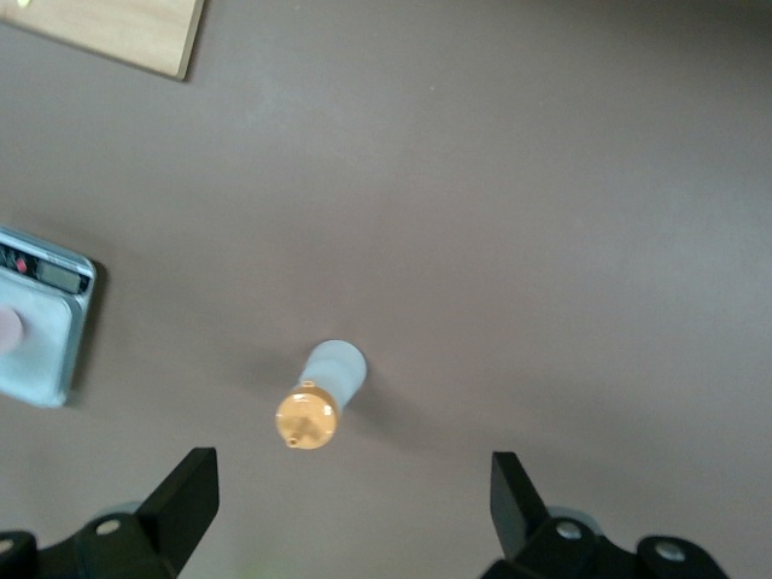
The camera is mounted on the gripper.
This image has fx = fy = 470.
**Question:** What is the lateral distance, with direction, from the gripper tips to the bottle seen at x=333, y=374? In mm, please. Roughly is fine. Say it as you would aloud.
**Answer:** Forty-two millimetres to the left

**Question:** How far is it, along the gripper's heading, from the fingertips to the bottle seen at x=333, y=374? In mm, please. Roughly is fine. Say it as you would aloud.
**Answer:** Two hundred ninety-eight millimetres

